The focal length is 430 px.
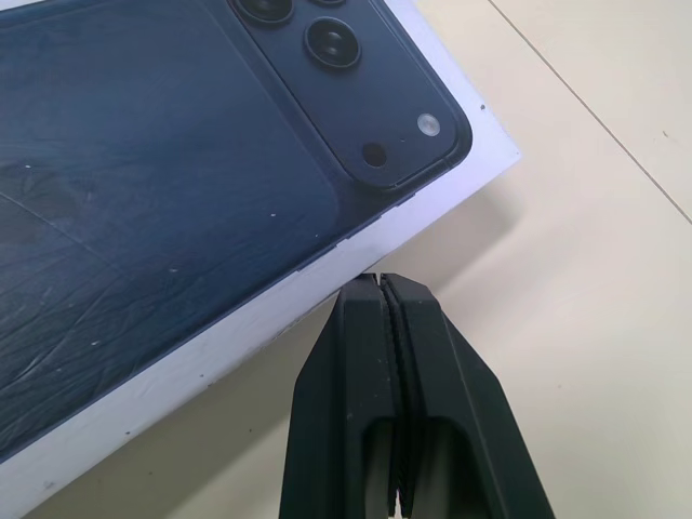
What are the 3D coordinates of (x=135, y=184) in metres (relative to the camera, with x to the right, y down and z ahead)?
(-0.045, -0.017, 0.093)

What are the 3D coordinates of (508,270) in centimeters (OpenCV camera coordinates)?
(6.5, 0.4, 16.5)

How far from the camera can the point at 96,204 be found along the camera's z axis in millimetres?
90

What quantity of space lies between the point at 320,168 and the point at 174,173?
0.112 ft

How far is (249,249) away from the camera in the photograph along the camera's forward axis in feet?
0.311

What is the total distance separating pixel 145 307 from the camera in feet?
0.285

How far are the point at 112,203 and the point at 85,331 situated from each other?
2.7cm

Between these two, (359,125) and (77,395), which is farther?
(359,125)

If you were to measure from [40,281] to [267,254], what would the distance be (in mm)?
45

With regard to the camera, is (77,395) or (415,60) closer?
(77,395)

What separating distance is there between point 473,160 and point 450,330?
0.067 meters

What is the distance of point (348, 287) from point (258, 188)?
33 millimetres

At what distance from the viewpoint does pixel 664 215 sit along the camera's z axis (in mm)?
195

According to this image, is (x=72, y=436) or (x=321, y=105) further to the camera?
(x=321, y=105)

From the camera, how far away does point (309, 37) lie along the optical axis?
0.116 metres

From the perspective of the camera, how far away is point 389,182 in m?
0.111

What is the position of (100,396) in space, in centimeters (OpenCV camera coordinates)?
(-4.6, 2.6, 8.1)

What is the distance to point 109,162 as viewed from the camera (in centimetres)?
9.4

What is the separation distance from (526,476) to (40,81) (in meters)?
0.122

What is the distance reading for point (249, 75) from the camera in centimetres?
10.8

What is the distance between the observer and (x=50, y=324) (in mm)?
81
